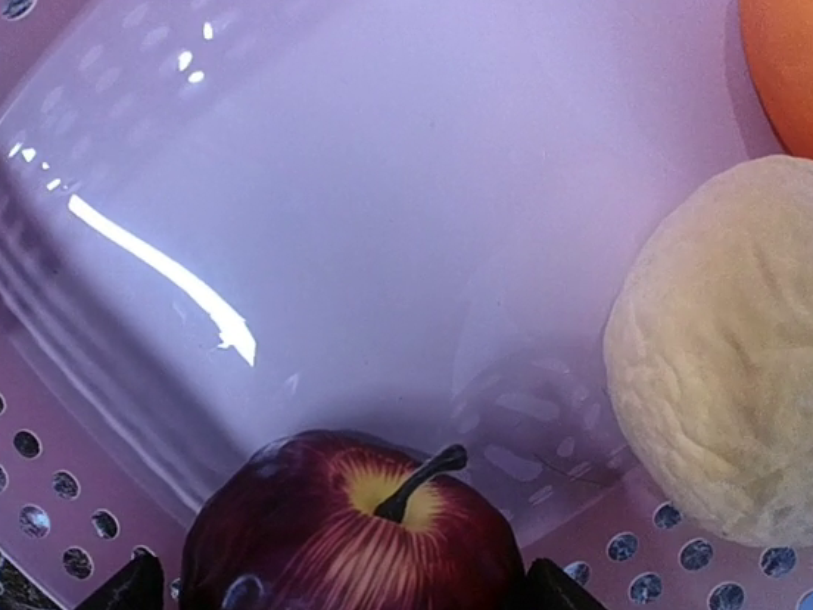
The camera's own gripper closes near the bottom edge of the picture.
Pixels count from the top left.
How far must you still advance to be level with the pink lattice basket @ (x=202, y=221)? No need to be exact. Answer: Approximately 5 centimetres
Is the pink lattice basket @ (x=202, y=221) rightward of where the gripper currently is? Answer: No
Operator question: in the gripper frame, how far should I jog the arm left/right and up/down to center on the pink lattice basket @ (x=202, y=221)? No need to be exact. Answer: Left: 3 centimetres, then up: 6 centimetres
